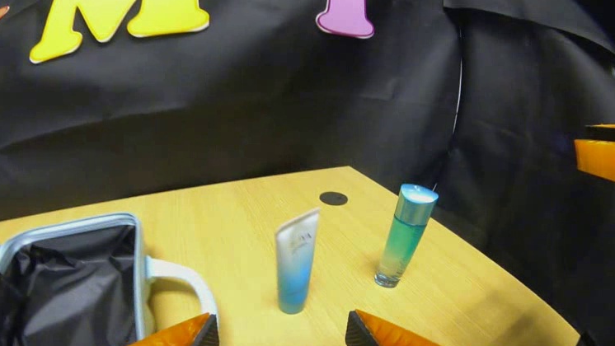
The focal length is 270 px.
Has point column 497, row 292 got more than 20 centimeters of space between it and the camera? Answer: Yes
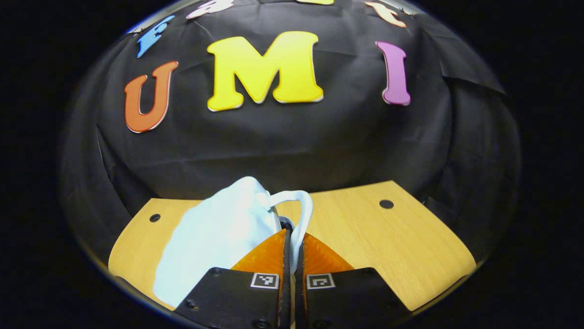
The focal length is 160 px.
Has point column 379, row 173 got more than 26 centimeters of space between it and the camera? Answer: Yes
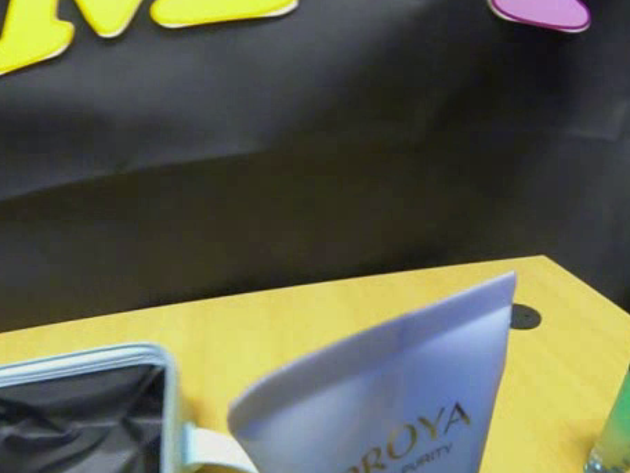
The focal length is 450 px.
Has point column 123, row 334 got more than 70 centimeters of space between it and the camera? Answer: No
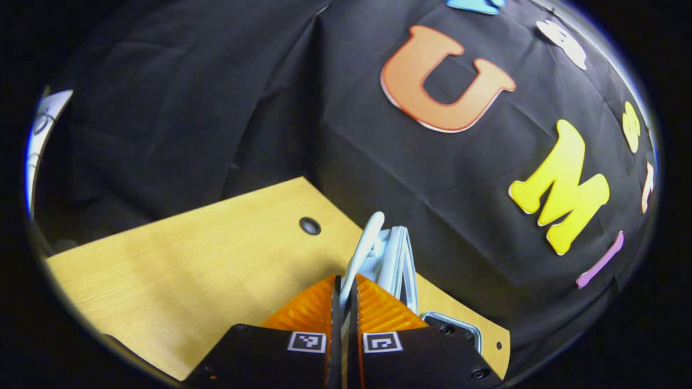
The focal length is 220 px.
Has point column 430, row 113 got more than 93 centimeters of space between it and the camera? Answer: No
